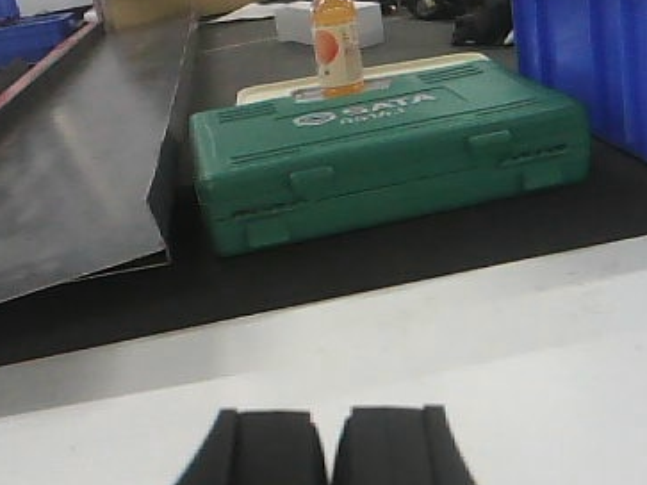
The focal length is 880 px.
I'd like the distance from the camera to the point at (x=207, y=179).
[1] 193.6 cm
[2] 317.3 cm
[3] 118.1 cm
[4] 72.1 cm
4
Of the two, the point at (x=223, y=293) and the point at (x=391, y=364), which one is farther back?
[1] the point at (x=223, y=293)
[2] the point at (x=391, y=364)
1
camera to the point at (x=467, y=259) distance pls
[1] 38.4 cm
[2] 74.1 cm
2
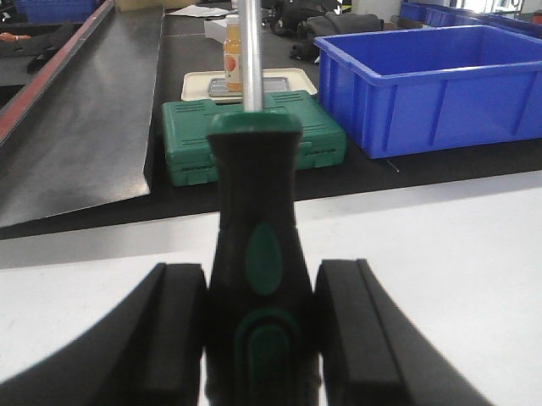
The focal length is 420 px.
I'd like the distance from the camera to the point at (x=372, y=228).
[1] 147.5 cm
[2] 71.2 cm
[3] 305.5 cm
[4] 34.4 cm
2
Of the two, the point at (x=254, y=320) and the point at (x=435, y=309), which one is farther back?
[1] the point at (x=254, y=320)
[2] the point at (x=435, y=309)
2
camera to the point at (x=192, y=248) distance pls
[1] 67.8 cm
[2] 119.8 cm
1
